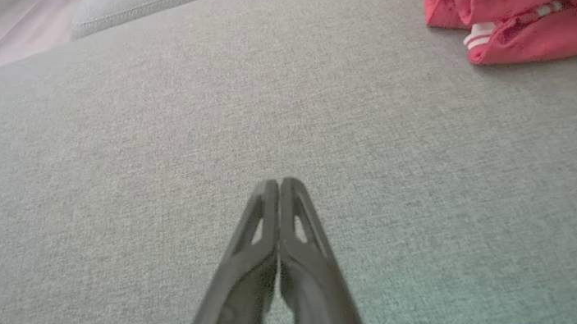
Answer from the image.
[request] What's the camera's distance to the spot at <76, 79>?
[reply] approximately 32.2 centimetres
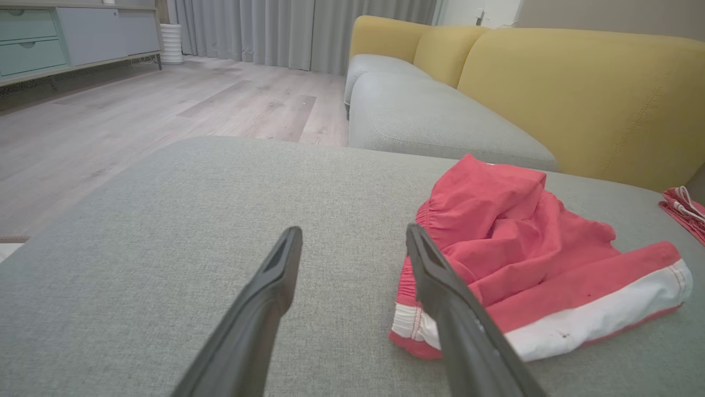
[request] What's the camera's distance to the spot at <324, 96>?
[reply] approximately 242.2 centimetres
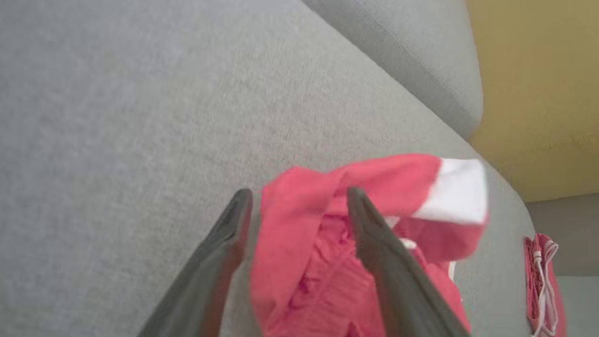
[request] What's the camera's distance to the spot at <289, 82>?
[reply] approximately 20.4 centimetres
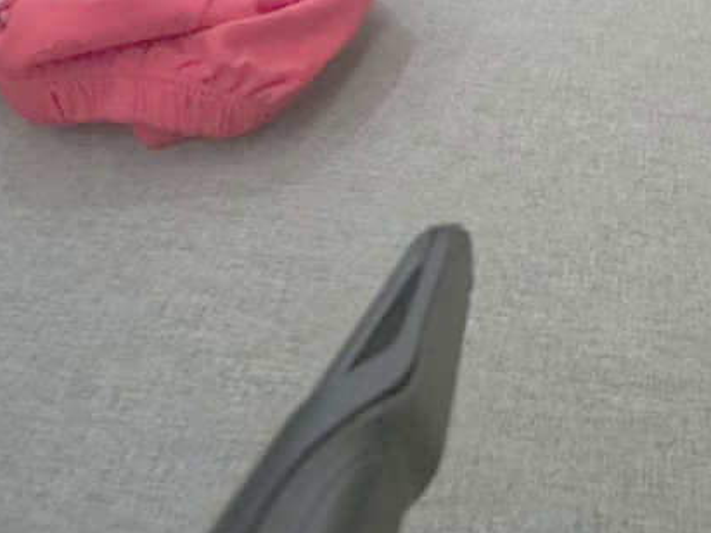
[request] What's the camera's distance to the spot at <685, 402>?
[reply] approximately 20.5 centimetres
